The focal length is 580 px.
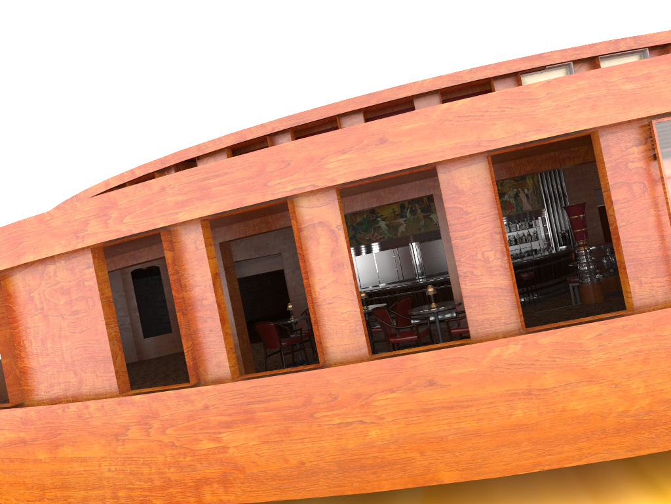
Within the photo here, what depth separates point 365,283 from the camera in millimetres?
16886

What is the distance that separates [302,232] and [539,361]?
220 cm

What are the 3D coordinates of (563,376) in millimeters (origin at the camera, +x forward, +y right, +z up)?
(4500, 1769, -899)

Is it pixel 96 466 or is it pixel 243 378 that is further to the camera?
pixel 96 466

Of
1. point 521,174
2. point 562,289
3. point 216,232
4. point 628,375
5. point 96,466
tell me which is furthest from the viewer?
point 562,289

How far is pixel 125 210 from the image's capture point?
533 centimetres

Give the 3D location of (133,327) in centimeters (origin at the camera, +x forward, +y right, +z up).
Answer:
(1496, -520, -172)

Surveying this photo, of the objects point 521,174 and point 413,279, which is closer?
point 521,174

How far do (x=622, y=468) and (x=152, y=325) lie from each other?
22504 millimetres

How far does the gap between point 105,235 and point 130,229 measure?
293 mm

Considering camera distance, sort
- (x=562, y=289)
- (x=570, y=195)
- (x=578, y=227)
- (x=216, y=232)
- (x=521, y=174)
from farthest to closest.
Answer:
(x=570, y=195)
(x=562, y=289)
(x=578, y=227)
(x=216, y=232)
(x=521, y=174)

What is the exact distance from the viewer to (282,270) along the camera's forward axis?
3007 centimetres

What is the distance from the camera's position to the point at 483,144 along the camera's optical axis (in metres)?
4.54

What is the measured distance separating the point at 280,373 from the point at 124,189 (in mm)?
2189

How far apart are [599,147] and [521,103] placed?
27.9 inches

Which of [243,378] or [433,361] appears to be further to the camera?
[243,378]

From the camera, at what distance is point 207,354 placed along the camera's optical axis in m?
5.38

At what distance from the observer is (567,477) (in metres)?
5.33

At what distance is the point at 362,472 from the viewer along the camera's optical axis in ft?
15.7

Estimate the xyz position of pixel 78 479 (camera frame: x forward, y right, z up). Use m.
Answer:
(5.81, -2.57, -2.19)

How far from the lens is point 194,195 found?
5.07 m

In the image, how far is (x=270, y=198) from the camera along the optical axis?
4.88 metres

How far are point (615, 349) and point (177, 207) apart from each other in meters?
3.79
